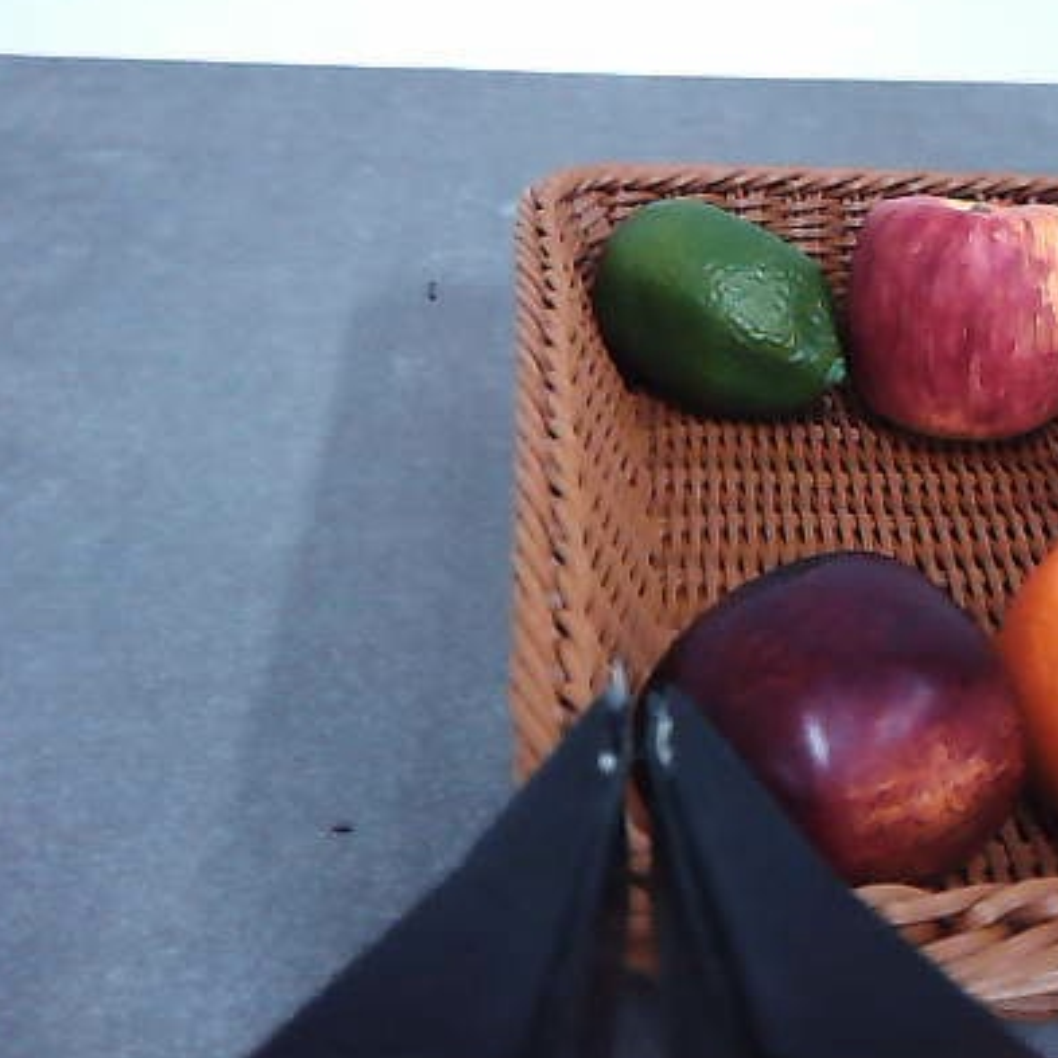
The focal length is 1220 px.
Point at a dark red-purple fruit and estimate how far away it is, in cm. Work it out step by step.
Pixel: (846, 709)
Edges: (753, 581), (986, 835)
Apparent size = sqrt((986 - 753)^2 + (835 - 581)^2) = 345 px
Physical size: about 5.8 cm
Distance from the camera = focal length * physical size / apparent size = 1220 * 5.8 / 345 = 20.5 cm
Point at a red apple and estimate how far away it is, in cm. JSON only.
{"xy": [967, 316], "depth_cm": 33.2}
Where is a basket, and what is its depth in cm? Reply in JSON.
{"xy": [566, 467], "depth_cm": 25.3}
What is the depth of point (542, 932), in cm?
8.2
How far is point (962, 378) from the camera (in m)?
0.338
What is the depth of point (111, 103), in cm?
62.6
